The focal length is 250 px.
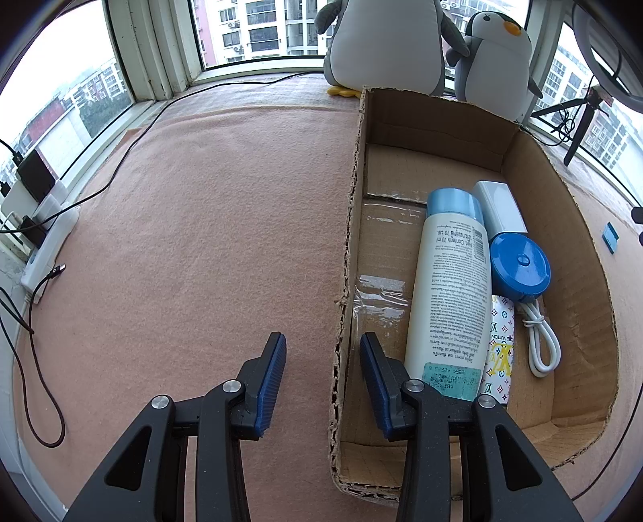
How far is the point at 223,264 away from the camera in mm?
158

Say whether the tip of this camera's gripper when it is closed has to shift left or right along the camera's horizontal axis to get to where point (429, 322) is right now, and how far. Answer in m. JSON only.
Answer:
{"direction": "right", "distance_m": 0.051}

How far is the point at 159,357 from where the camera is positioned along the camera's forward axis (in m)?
0.127

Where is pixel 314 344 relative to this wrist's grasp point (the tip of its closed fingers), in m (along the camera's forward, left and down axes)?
(0.004, 0.004, 0.004)

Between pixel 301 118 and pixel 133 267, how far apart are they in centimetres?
23.4

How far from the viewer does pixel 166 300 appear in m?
0.145

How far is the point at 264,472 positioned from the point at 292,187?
19.8 centimetres

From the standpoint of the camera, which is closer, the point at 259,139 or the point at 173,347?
the point at 173,347

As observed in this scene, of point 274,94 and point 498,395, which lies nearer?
point 498,395

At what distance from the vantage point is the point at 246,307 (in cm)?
14.4

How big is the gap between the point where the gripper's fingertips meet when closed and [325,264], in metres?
0.049

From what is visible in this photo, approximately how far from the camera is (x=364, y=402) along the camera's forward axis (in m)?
0.116

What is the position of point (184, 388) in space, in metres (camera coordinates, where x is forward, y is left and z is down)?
(0.119, 0.082, 0.068)

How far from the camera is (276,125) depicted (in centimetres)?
23.9

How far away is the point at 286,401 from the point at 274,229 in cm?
11.3

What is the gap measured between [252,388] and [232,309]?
7.4 centimetres

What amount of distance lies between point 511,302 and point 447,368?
0.071 metres

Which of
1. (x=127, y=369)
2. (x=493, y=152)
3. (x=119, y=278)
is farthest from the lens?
(x=493, y=152)

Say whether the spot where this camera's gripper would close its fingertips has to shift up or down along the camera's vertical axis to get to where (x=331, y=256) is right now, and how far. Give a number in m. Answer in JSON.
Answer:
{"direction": "up", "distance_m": 0.046}

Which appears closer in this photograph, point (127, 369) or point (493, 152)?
point (127, 369)

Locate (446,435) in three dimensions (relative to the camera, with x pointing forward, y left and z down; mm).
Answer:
(53, -35, 46)

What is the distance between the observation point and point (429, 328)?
10.7 centimetres

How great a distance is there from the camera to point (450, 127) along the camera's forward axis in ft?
0.591

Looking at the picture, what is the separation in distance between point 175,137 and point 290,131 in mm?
158

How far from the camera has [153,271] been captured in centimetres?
15.6

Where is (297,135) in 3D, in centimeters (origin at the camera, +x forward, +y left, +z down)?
(22.7, 2.6, -14.3)

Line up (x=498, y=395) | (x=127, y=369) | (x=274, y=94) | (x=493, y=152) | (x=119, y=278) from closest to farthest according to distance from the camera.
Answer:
(x=498, y=395) → (x=127, y=369) → (x=119, y=278) → (x=493, y=152) → (x=274, y=94)
